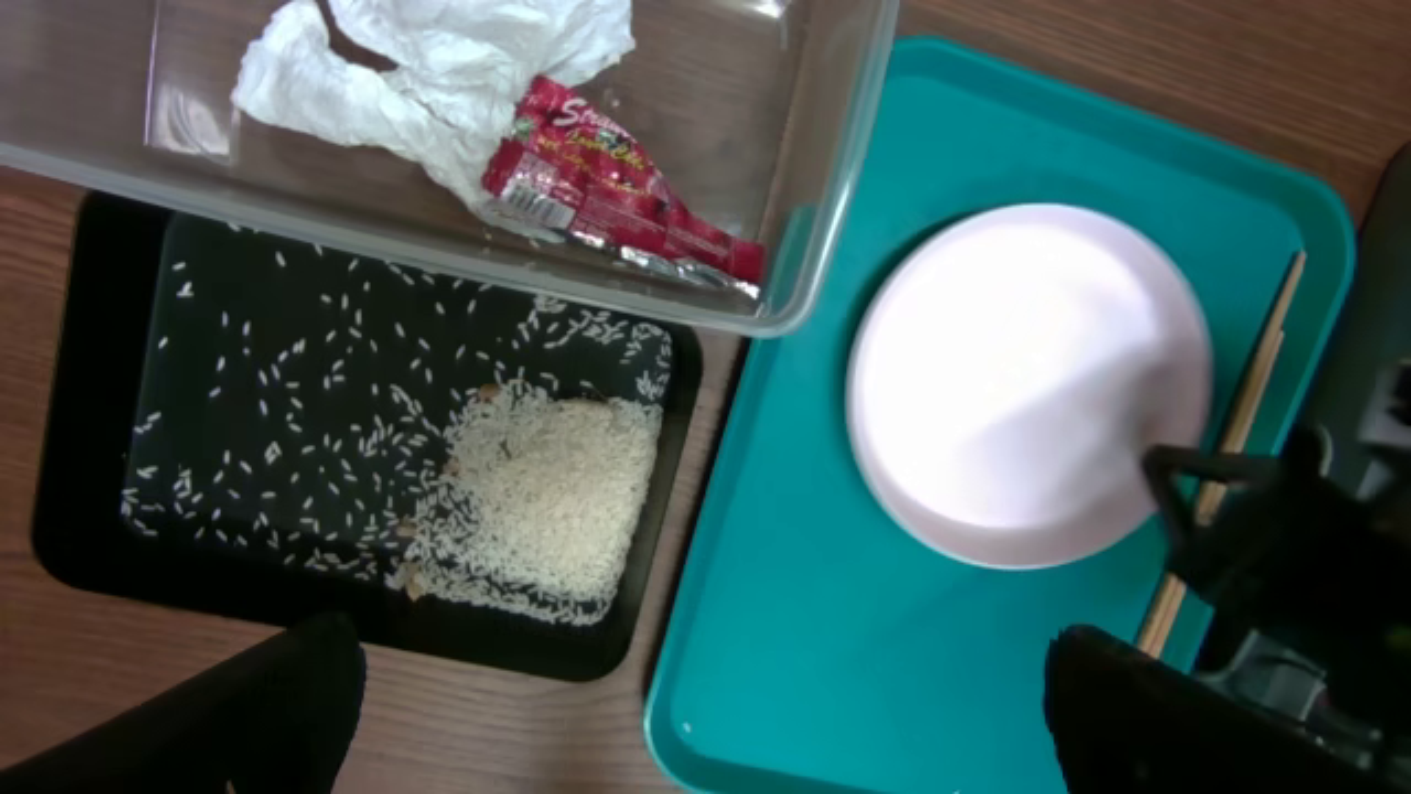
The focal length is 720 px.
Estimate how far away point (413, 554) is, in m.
0.37
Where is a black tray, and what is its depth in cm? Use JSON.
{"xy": [208, 576], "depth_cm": 35.4}
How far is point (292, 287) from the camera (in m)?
0.34
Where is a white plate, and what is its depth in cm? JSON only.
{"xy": [1030, 365], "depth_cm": 38.2}
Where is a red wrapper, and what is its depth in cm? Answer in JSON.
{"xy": [576, 179], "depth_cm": 32.4}
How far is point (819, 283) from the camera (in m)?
0.27
